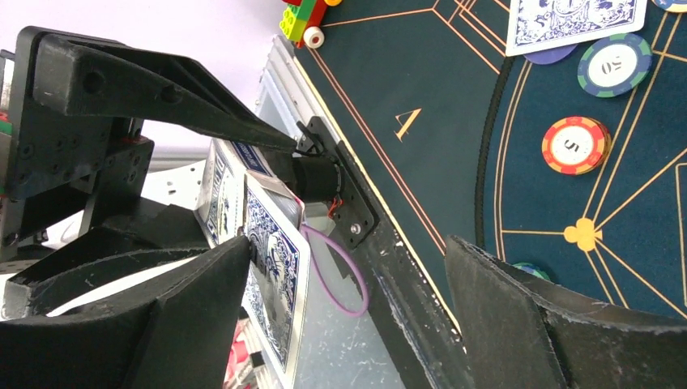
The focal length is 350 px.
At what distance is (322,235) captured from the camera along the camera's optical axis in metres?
0.529

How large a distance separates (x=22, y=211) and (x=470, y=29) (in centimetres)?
34.3

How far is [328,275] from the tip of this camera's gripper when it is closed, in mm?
394

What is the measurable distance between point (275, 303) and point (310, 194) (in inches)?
12.94

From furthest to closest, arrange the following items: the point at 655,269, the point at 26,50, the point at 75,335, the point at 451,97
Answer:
the point at 451,97 → the point at 655,269 → the point at 26,50 → the point at 75,335

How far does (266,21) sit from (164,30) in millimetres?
158

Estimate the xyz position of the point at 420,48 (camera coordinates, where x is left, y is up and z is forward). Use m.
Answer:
(-0.074, 0.159, 0.369)

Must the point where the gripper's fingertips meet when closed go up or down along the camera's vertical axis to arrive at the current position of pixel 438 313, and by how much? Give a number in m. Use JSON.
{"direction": "down", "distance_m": 0.095}

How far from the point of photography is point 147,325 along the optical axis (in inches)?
2.86

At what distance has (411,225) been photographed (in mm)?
397

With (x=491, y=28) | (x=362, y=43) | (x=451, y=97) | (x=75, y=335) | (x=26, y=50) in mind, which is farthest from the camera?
(x=362, y=43)

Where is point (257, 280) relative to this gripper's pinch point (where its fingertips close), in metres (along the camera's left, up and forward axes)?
(0.036, -0.007, -0.006)

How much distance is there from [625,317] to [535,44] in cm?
26.4

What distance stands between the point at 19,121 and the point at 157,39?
0.504 meters

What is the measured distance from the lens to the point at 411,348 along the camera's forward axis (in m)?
0.406

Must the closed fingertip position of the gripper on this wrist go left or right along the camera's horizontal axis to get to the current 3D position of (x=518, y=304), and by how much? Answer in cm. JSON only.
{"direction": "right", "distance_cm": 4.3}

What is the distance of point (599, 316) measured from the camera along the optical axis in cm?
6.6

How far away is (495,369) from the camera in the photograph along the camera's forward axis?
97 mm

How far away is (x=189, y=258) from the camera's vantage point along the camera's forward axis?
0.197m

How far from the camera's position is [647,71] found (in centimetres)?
21.6

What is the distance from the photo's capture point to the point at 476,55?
12.53 inches

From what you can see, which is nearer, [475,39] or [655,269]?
[655,269]

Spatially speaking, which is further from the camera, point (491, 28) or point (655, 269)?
point (491, 28)

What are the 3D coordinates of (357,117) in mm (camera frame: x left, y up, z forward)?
(-10, 107, 457)

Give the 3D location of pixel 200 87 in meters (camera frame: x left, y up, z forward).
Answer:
(0.078, 0.058, 0.182)

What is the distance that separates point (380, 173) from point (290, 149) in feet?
0.770

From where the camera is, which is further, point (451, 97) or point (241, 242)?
point (451, 97)
